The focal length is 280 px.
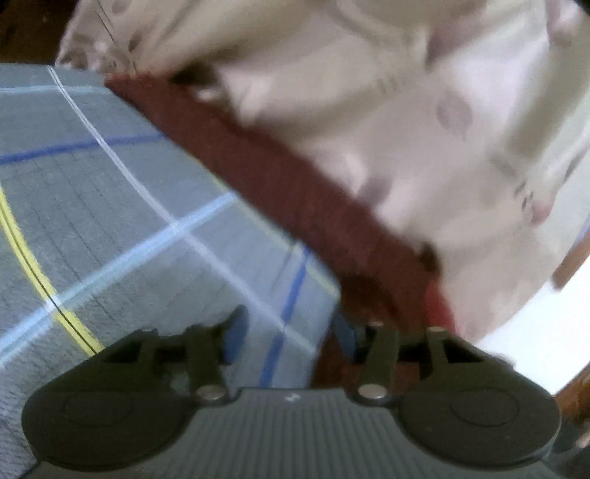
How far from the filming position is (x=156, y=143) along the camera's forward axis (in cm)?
24.0

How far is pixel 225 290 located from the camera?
181mm

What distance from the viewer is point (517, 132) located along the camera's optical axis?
1.230 ft

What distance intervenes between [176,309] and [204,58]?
1.441 ft

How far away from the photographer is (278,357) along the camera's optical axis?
168 millimetres

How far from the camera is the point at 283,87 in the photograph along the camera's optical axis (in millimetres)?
349

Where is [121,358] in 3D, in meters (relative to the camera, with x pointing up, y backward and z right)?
(-0.039, -0.073, -0.059)

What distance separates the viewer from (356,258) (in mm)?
328

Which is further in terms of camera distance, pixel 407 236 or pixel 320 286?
pixel 407 236

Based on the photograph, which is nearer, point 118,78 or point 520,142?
point 118,78

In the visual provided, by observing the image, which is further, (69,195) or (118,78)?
(118,78)

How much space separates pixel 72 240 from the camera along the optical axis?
0.357ft

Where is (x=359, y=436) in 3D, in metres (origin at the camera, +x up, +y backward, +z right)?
(-0.039, -0.044, 0.013)

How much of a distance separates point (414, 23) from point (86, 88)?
1.492 ft

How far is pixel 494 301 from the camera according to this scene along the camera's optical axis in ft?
1.688

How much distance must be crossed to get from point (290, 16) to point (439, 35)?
0.875 feet

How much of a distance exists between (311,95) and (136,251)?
31.7 cm
